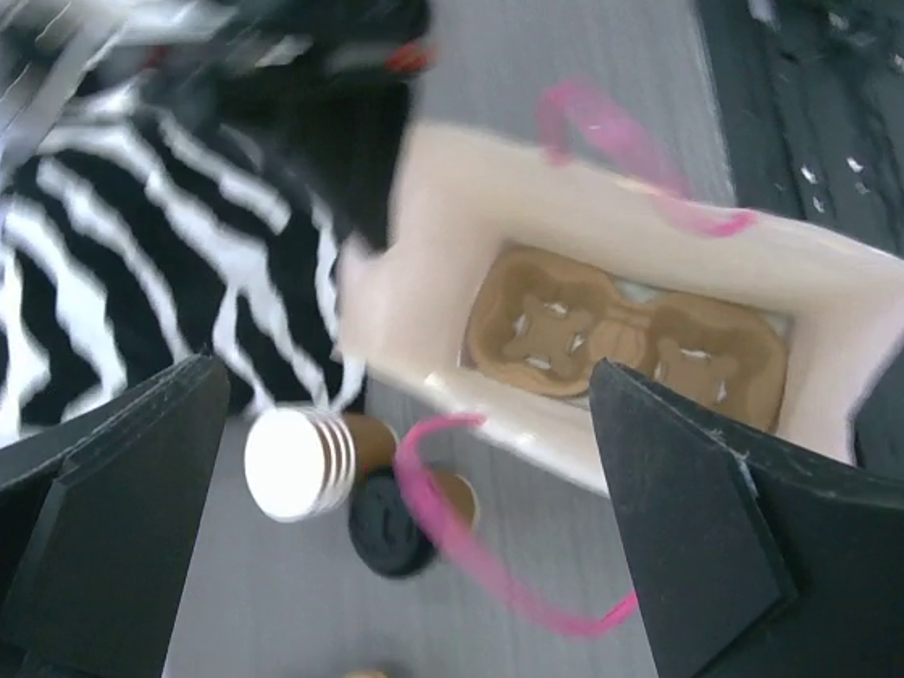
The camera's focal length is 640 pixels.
Question: is the gripper right of the black lid near (x=389, y=541)
Return a boolean.
Answer: True

Question: After going 50 mm forward, am I still short of the black lid near (x=389, y=541)? Return a boolean.
Answer: True

Question: how far ahead of the gripper tips is the paper bag near (x=428, y=283) along its axis
I need it in mm. Reply in plain English.
Answer: For the fingertips to be even with the paper bag near (x=428, y=283), the arm must advance 142 mm.

